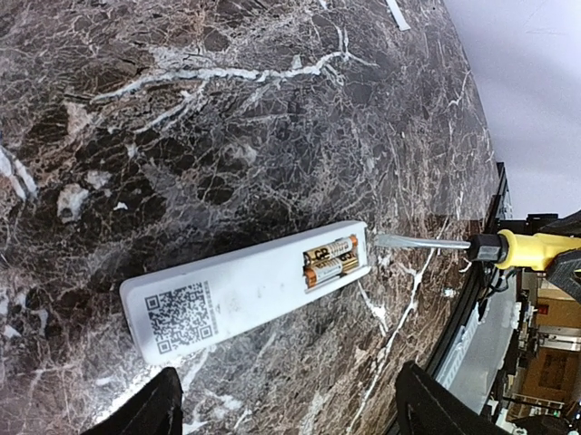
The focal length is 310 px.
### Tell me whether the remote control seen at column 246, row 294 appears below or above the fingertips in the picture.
above

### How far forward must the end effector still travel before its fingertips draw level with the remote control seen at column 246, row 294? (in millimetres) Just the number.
50

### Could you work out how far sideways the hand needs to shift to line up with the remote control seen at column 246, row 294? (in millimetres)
19 to the left

